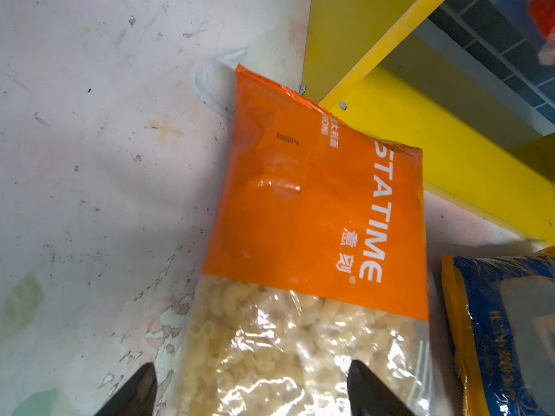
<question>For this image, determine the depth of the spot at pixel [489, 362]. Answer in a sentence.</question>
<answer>The spot at pixel [489, 362] has a depth from the camera of 24.7 centimetres.</answer>
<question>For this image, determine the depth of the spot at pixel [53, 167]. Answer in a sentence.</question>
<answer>The spot at pixel [53, 167] has a depth from the camera of 14.2 centimetres.</answer>
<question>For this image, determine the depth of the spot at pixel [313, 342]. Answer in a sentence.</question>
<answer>The spot at pixel [313, 342] has a depth from the camera of 14.8 centimetres.</answer>
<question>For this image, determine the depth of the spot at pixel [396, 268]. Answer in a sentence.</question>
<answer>The spot at pixel [396, 268] has a depth from the camera of 18.3 centimetres.</answer>
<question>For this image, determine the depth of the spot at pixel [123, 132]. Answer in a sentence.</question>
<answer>The spot at pixel [123, 132] has a depth from the camera of 16.8 centimetres.</answer>
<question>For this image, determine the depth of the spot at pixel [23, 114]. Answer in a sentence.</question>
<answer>The spot at pixel [23, 114] has a depth from the camera of 14.2 centimetres.</answer>
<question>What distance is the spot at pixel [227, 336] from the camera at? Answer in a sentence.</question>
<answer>From the lens, the spot at pixel [227, 336] is about 13.0 centimetres away.</answer>
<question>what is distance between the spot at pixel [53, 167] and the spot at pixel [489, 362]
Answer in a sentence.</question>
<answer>In the real scene, the spot at pixel [53, 167] and the spot at pixel [489, 362] are separated by 39.1 centimetres, point to point.</answer>
